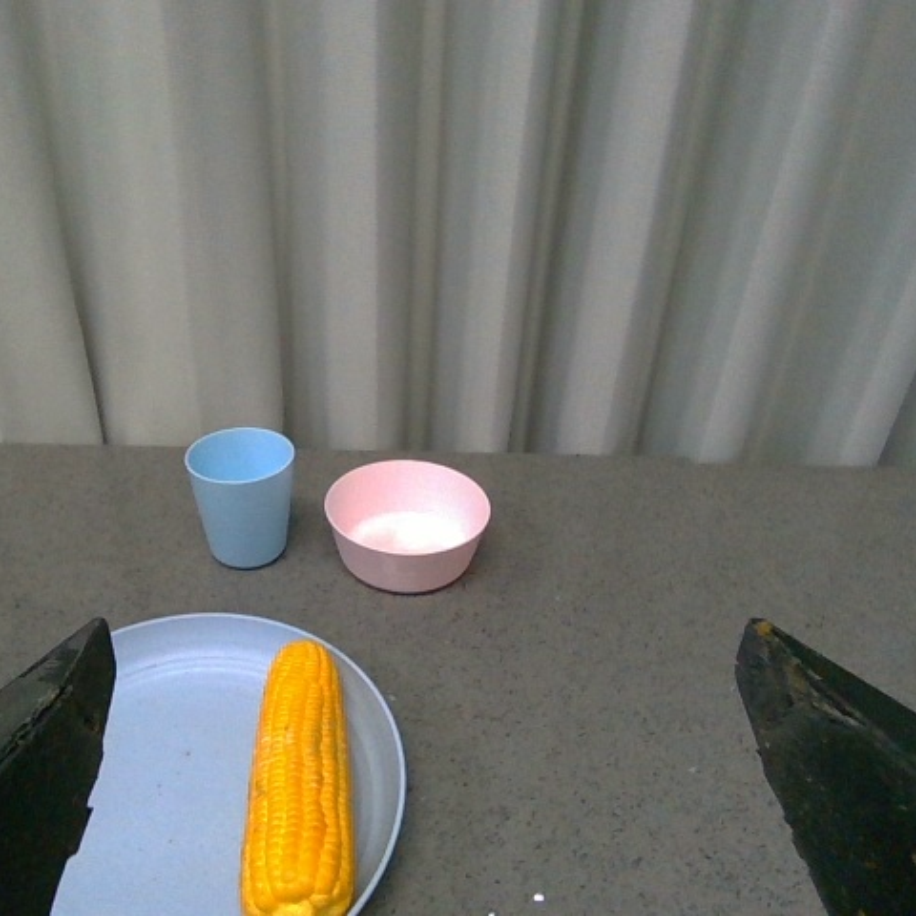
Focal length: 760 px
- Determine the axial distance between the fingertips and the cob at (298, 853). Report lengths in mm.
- about 112 millimetres
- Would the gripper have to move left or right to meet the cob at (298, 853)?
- left
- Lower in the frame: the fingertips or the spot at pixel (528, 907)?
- the spot at pixel (528, 907)
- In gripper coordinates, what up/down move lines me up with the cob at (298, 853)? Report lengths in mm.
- down by 222 millimetres
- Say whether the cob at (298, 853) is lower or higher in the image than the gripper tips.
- lower
